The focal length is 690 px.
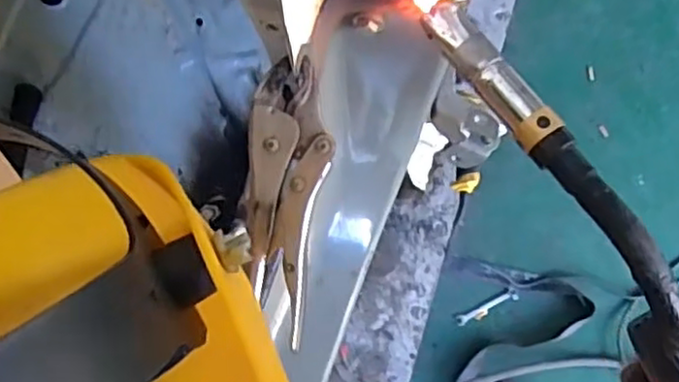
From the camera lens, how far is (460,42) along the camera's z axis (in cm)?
36.8

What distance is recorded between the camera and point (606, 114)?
1822 millimetres

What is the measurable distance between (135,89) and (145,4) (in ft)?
0.320

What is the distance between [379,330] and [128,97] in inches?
21.51

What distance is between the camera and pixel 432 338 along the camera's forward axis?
5.316 feet

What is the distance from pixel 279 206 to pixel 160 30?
0.471 m

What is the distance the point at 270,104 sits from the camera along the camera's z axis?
39.3 centimetres

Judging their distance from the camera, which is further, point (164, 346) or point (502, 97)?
point (502, 97)

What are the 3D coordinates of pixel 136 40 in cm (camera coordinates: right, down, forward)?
(-23.3, -17.3, 79.3)

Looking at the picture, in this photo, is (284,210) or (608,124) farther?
(608,124)

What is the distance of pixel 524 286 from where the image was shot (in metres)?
1.660

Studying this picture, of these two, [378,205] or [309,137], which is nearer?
[309,137]

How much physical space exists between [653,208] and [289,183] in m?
1.559

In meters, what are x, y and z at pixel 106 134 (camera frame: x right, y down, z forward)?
(-0.273, -0.066, 0.811)

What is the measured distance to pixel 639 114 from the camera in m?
1.822

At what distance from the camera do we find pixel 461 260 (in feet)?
5.393

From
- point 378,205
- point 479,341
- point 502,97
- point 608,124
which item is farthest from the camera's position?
point 608,124

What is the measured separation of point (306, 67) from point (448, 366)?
1.346 metres

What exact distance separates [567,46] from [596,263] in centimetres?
58.5

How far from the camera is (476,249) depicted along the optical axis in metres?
1.652

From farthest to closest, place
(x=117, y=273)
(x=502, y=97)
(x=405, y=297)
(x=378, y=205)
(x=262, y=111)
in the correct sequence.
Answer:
(x=405, y=297) → (x=378, y=205) → (x=262, y=111) → (x=502, y=97) → (x=117, y=273)

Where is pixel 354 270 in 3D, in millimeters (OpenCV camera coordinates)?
(14, 74, 646)

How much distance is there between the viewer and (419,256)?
45.26 inches
